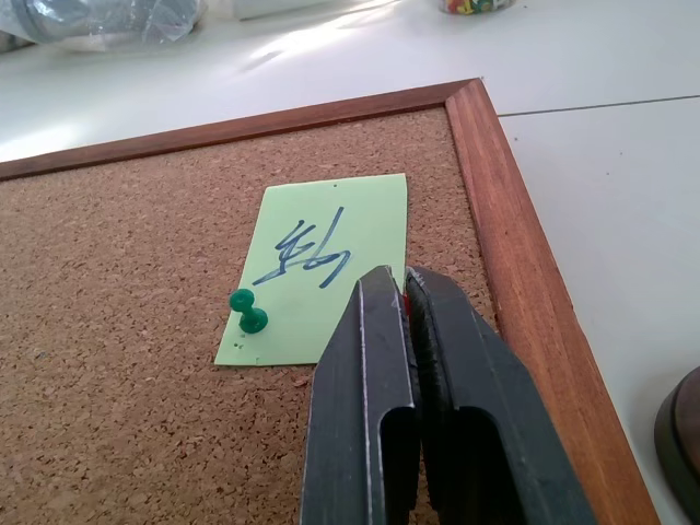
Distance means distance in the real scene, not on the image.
Input: Tell me the distance between the spot at pixel (508, 305) and the spot at pixel (137, 203).
Output: About 15 centimetres.
Input: What is the true 3D distance from the spot at pixel (583, 140) to the spot at pixel (627, 401)?
Output: About 11 centimetres.
Input: Can you measure the spot at pixel (70, 241) to the spot at pixel (313, 260)?
Output: About 10 centimetres.
Input: How much distance separates the camera from the spot at pixel (583, 140)?
Output: About 17 centimetres.
Input: depth of the spot at pixel (508, 305)
Output: About 11 centimetres.
Input: How far back from the lens is the spot at pixel (70, 241)?
Output: About 17 centimetres.
Input: Who's farther from the camera here, the spot at pixel (313, 260) or the spot at pixel (50, 476)?
Output: The spot at pixel (313, 260).
